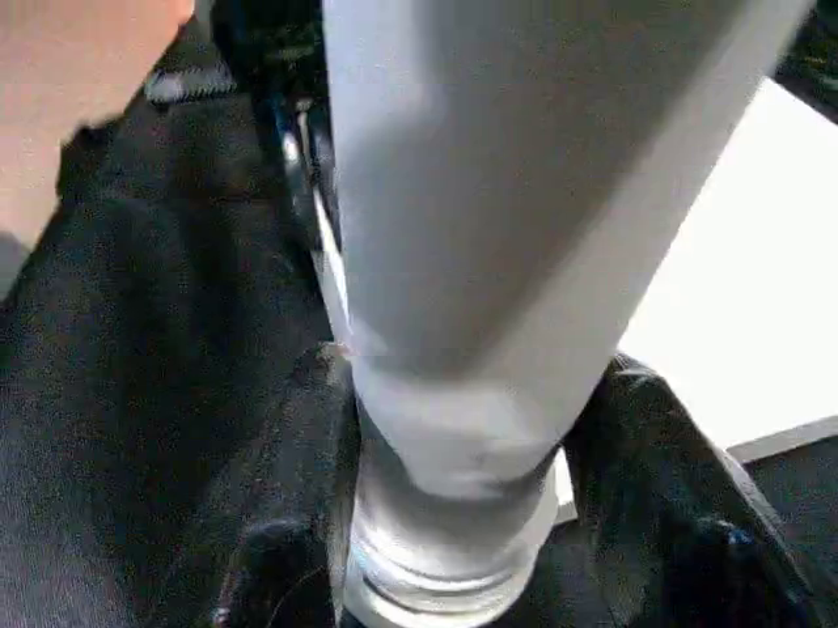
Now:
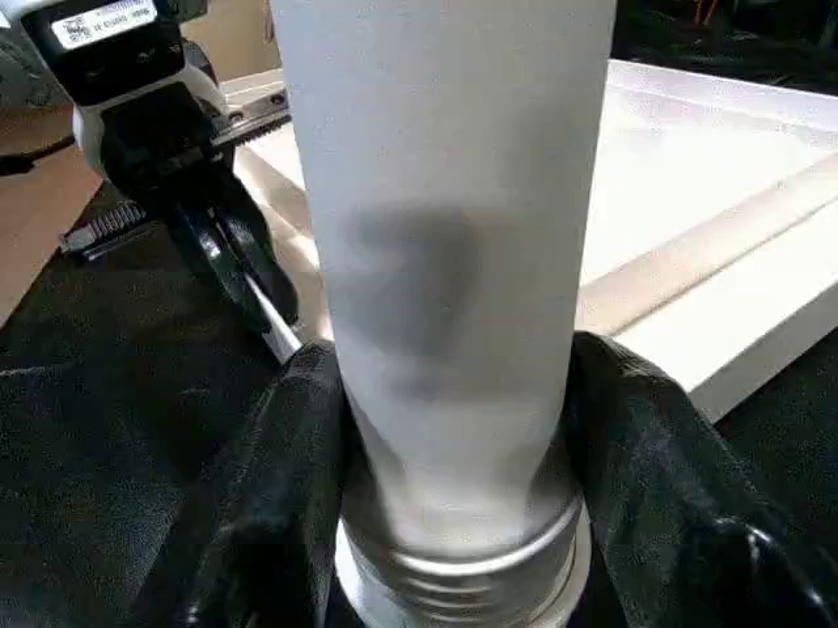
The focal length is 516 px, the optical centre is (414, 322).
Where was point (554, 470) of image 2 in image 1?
on the gripper
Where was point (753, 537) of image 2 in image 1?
on the gripper
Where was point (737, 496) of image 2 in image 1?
on the gripper
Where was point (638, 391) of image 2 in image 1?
on the gripper
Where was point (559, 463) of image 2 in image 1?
on the gripper
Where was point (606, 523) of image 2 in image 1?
on the gripper
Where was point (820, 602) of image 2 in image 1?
on the gripper
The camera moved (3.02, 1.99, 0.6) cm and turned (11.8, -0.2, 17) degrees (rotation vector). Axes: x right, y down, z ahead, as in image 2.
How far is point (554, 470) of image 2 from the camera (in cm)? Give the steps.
In image 1: it moves with the camera, so can't triangulate
Estimated depth ≈ 7.5 cm
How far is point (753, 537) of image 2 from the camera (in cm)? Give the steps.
In image 1: it moves with the camera, so can't triangulate
Estimated depth ≈ 4.6 cm
